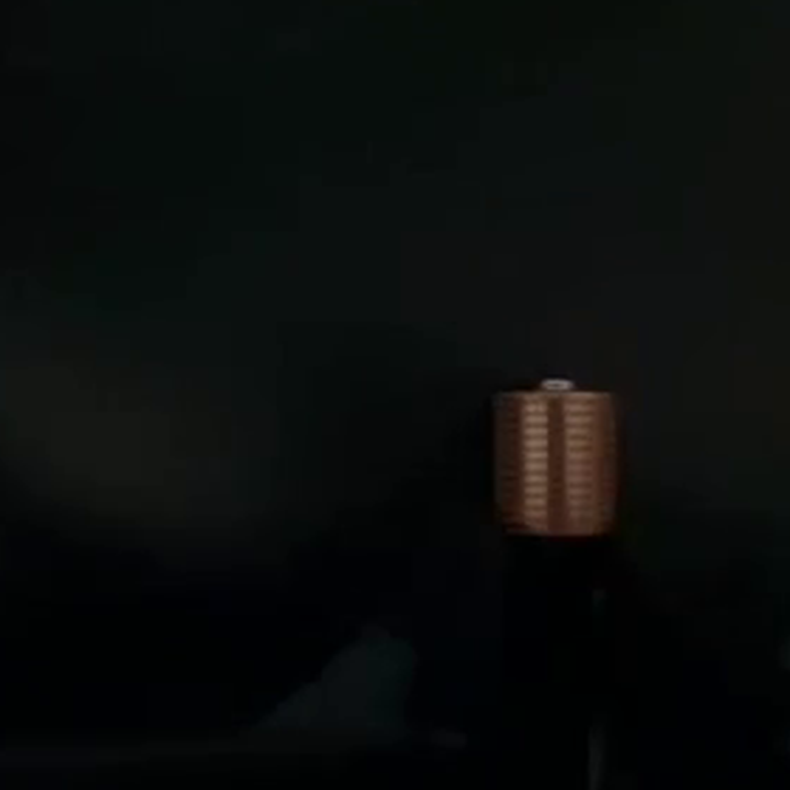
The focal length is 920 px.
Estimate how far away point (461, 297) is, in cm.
10.8
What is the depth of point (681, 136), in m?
0.112
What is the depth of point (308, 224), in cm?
10.7
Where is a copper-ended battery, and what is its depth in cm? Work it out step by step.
Location: (560, 458)
Endpoints: (555, 382), (555, 537)
Size in pixels = 537 - 382 = 155 px
Real size ~ 1.6 cm
Distance = focal length * real size / size in pixels = 920 * 1.6 / 155 = 9.5 cm
